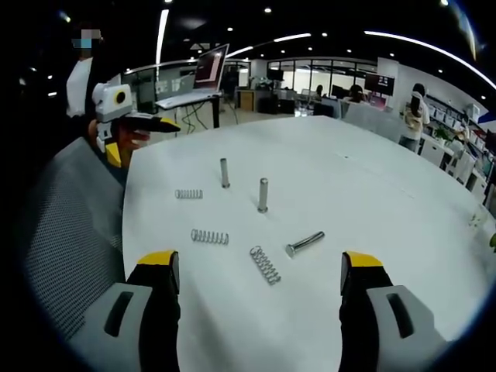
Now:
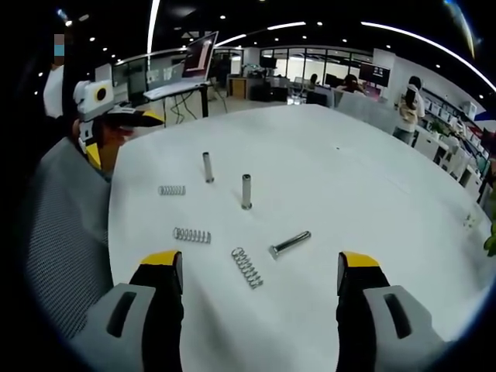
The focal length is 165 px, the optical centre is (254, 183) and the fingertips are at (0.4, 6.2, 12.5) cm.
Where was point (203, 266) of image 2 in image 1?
[221, 266]
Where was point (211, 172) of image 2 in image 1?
[227, 178]
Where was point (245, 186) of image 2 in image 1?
[262, 189]
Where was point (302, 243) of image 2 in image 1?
[316, 242]
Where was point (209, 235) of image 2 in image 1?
[227, 237]
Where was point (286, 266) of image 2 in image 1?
[302, 263]
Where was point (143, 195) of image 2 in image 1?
[159, 199]
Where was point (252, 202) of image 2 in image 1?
[268, 206]
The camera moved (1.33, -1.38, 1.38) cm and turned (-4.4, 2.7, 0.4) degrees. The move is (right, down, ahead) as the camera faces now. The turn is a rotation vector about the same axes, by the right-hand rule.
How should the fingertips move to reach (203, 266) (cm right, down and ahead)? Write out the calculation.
In image 1: (221, 266)
Lens distortion: too large to triangulate
Estimated depth ≈ 17.2 cm
Right of the camera ≈ -6.1 cm
Down from the camera ≈ 10.0 cm
From the fingertips = (right, down, depth) - fingertips = (-6.1, 10.0, 17.2) - (0.4, 6.2, 12.5) = (-6.5, 3.8, 4.7) cm
Is that point where the fingertips would close? no
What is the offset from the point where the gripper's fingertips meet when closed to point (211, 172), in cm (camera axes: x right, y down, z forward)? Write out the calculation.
In image 1: (227, 178)
Lens distortion: small
Corrected for the turn = (227, 178) rotated by (4.4, -2.7, -0.4) degrees = (219, 165)
Parallax in x = 219 - 211 = 8 px, too small to triangulate
Estimated depth ≈ 29.5 cm
Right of the camera ≈ -8.0 cm
Down from the camera ≈ -2.1 cm
From the fingertips = (right, down, depth) - fingertips = (-8.0, -2.1, 29.5) - (0.4, 6.2, 12.5) = (-8.4, -8.3, 17.0) cm
Is that point where the fingertips would close? no
